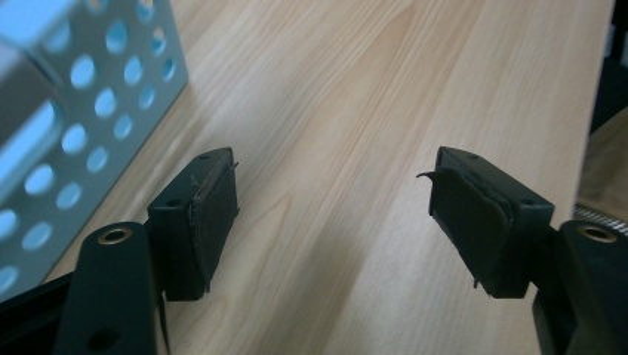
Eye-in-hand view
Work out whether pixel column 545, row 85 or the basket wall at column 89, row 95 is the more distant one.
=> pixel column 545, row 85
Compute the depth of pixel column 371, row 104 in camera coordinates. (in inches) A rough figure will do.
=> 7 in
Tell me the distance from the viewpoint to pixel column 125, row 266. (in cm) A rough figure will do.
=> 6 cm
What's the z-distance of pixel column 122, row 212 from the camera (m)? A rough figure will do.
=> 0.13 m
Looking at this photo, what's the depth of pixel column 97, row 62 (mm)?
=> 93 mm
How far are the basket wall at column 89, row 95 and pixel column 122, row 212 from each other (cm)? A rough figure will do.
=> 5 cm
